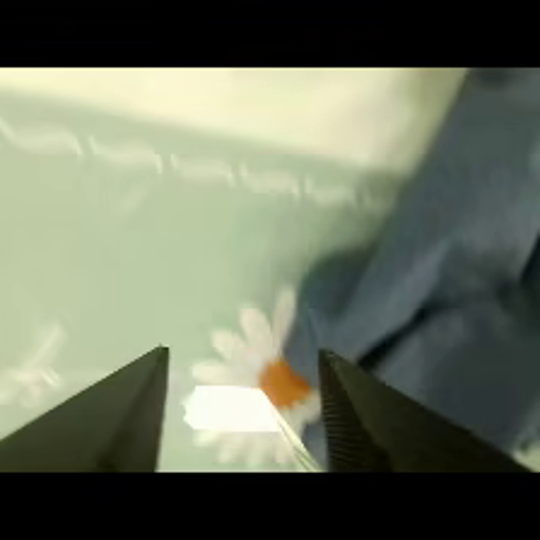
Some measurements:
Prompt: Which lies at a shorter distance from the camera: the point at [206, 427] or the point at [116, 225]?
Response: The point at [116, 225].

Prompt: i need the depth for the point at [280, 355]
Response: 323 mm.

Prompt: How distant is the point at [288, 435] from the point at [206, 427]?
Response: 56 mm.

Prompt: i need the depth for the point at [288, 435]
Response: 350 mm.

Prompt: How far does the point at [309, 341] sit from the point at [116, 225]?
Response: 118 mm.

Prompt: Need depth of the point at [309, 341] from the camera.
Response: 309 mm.

